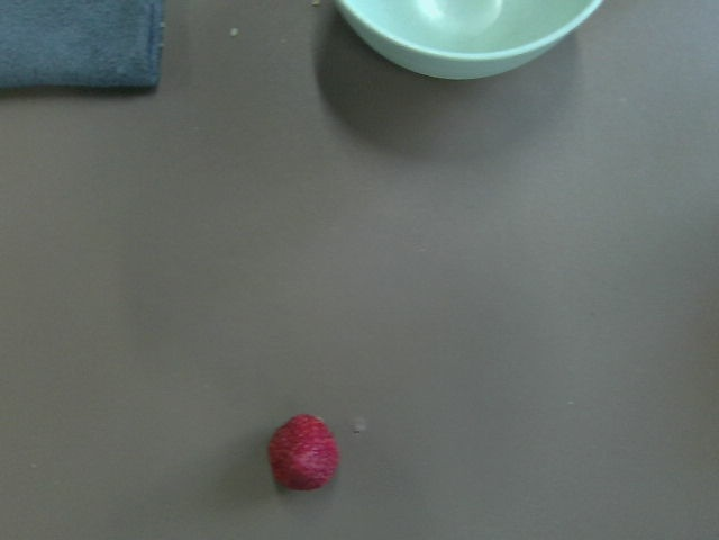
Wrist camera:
[INFO] camera range to the strawberry: 218 mm
[INFO] the strawberry physical width: 31 mm
